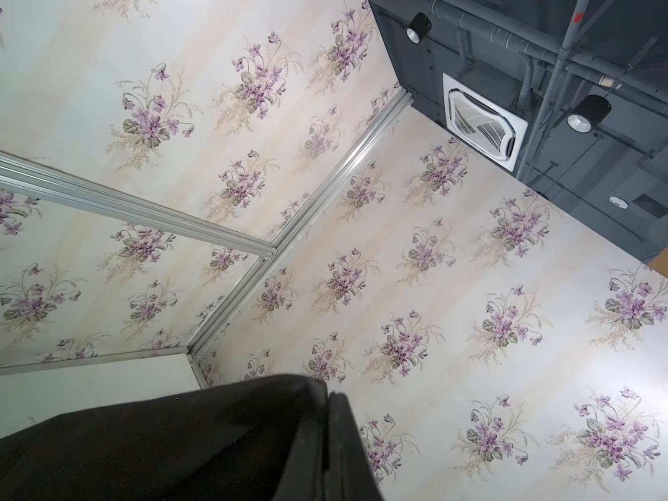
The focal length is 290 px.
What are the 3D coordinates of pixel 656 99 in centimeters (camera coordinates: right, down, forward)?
(180.1, -78.7, 163.5)

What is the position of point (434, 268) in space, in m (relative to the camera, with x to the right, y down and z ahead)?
(0.240, 0.040, 0.700)

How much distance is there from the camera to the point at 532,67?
2.145 meters

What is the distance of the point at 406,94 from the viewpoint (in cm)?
77.0

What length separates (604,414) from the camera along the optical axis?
53.9 centimetres

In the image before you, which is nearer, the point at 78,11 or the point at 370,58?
the point at 78,11

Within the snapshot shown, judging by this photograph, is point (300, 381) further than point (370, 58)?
No

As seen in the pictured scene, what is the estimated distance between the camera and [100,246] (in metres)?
0.549

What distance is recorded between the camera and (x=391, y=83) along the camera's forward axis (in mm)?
739

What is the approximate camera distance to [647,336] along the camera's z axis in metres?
0.532

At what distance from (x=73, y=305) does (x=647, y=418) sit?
1085mm

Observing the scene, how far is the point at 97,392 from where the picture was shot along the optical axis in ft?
2.009

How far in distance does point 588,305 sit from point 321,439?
0.707 metres

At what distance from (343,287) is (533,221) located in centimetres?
45.8

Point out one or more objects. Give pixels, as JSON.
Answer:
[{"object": "black cloth", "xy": [145, 446]}]

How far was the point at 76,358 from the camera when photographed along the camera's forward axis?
64.9 centimetres

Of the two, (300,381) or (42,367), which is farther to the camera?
(42,367)

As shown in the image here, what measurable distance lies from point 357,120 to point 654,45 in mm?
2153
